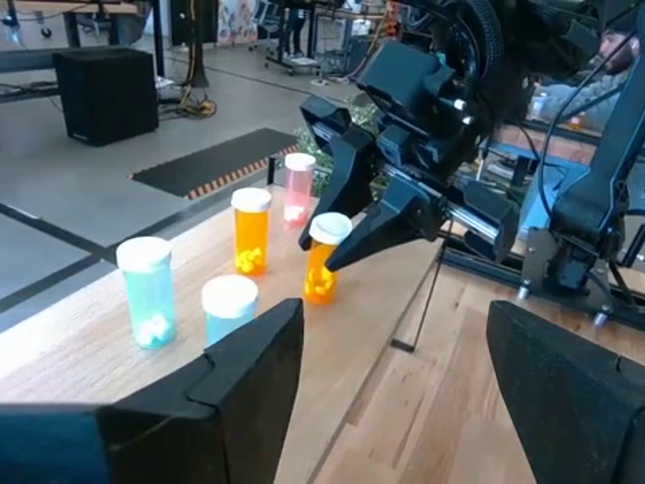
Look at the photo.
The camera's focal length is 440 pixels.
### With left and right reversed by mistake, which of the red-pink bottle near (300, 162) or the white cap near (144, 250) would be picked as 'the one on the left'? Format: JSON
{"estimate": "the red-pink bottle"}

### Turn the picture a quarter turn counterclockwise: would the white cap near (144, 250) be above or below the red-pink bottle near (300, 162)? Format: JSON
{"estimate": "below"}

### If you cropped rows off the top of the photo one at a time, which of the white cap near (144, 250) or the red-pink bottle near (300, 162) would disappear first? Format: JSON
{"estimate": "the red-pink bottle"}

